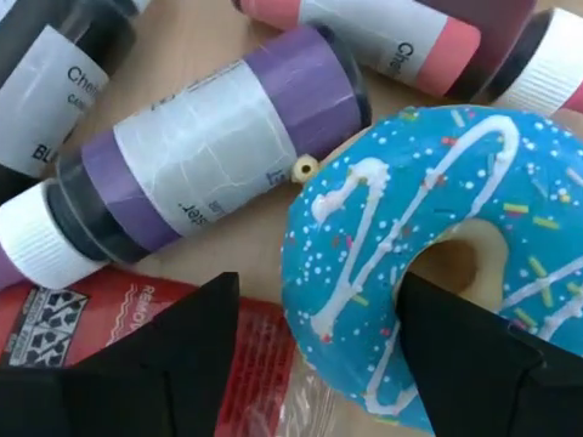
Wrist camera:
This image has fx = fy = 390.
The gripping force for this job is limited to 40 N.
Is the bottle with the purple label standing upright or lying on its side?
It is lying on its side.
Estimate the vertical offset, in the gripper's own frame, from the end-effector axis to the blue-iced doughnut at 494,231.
up: 2.4 cm
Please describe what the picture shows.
The picture shows a blue-iced doughnut with sprinkles and white icing lines beside several labelled bottles and a red packet, with dark gripper fingers at the lower edge.
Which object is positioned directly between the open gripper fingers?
The ring-shaped pastry
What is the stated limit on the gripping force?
40 N
